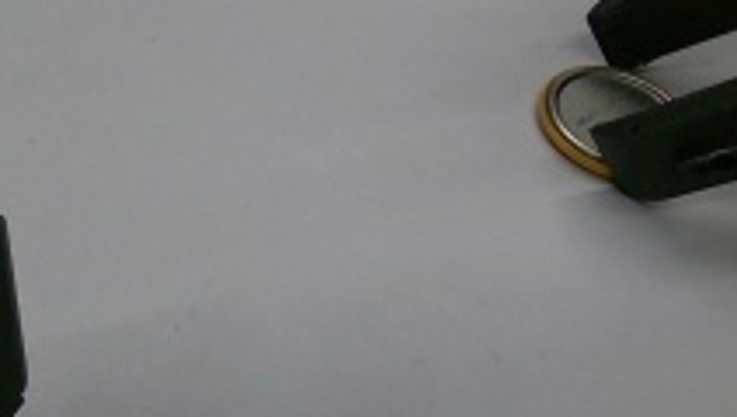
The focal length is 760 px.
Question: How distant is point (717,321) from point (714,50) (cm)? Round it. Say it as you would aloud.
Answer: Eleven centimetres

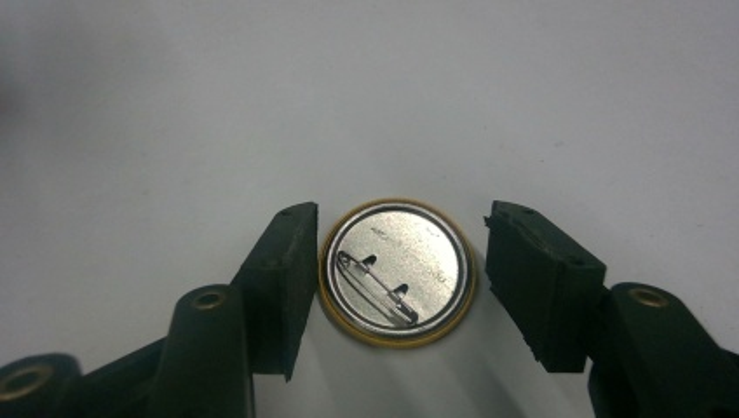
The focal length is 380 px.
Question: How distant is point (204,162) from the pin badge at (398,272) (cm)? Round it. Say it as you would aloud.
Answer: Eight centimetres

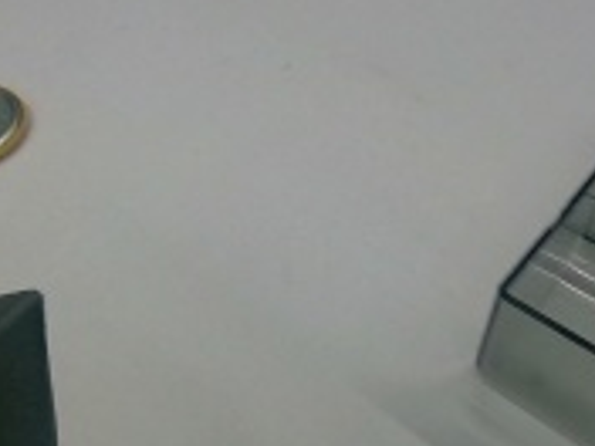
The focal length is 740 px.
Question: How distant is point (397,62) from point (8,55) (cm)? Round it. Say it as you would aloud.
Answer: Fifteen centimetres

